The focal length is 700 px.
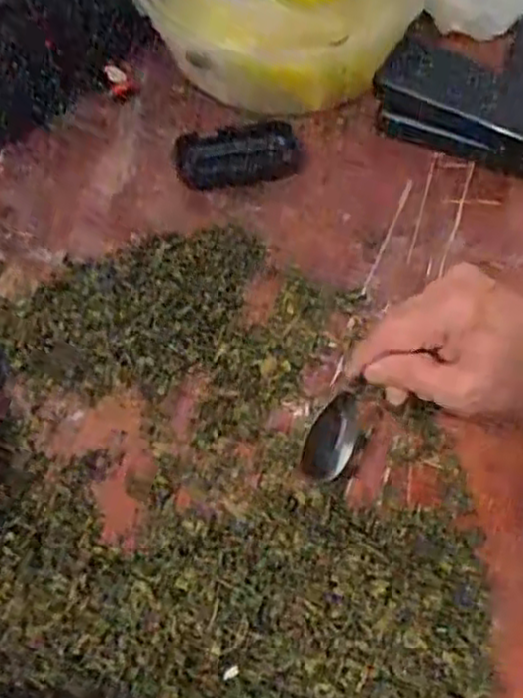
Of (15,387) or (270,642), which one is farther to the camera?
(15,387)

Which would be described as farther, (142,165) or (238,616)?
(142,165)

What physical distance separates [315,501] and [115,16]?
1.523 feet

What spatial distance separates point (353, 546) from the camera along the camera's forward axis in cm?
45.3

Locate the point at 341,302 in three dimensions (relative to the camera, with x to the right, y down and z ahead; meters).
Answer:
(0.068, -0.038, 0.591)

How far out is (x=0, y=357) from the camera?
1.862 ft

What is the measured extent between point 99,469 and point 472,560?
0.277 meters

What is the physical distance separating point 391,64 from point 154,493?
0.433 meters

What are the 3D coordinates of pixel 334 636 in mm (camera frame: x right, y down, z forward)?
(44, 174, 415)

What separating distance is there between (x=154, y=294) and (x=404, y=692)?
349 millimetres

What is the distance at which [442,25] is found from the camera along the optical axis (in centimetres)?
75.5

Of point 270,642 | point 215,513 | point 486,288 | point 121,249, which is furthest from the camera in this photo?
point 121,249

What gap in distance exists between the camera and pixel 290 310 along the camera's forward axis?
0.580m

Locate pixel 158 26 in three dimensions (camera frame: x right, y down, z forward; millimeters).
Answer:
(-90, -286, 665)

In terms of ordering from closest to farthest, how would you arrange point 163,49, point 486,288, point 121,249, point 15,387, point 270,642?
point 486,288
point 270,642
point 15,387
point 121,249
point 163,49

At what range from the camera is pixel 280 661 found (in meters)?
0.421

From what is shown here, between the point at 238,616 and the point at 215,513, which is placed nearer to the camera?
the point at 238,616

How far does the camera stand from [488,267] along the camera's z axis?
635mm

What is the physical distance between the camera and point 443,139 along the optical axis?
2.130 feet

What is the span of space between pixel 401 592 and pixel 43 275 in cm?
38.4

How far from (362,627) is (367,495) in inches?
4.19

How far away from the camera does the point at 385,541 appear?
0.461 meters

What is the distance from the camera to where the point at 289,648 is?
0.418 metres
